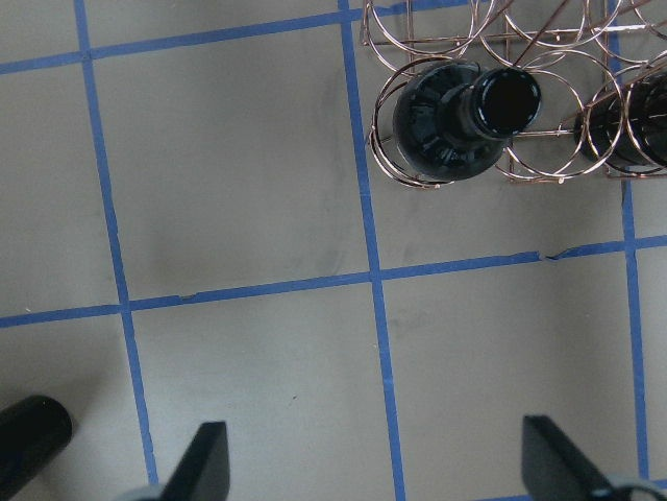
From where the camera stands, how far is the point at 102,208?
45.9 centimetres

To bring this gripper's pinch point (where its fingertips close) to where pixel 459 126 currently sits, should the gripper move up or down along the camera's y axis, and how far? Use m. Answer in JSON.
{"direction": "up", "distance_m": 0.119}

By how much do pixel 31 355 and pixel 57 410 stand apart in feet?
0.199

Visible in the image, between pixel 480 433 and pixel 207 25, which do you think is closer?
pixel 207 25

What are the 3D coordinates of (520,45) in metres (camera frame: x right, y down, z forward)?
(0.163, -0.182, 0.433)

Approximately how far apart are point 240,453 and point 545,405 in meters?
0.302

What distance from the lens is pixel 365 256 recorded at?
0.456 meters

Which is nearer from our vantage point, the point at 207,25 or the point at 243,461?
the point at 207,25

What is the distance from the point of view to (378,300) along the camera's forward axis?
18.07 inches

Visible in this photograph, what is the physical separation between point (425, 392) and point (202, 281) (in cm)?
24.1

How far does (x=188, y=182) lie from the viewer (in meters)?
0.454

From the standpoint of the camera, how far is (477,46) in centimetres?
43.4

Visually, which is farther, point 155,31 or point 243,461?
point 243,461

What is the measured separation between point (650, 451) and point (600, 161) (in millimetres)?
314

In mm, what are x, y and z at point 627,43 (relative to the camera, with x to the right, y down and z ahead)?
(258, -183, 429)

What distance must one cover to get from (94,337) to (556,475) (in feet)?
1.507

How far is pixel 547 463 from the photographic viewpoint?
5.02 inches

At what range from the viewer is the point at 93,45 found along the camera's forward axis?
444 mm

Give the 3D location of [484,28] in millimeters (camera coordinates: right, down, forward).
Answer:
(131, -198, 435)

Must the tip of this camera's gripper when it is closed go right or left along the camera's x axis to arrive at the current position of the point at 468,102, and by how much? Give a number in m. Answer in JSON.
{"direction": "right", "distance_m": 0.043}

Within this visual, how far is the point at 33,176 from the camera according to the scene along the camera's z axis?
0.459 metres

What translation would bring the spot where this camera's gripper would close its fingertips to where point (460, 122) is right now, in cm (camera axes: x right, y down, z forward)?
(4.6, -11.9, 6.8)

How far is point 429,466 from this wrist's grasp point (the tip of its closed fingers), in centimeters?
35.8

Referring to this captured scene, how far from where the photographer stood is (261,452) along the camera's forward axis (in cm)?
47.8
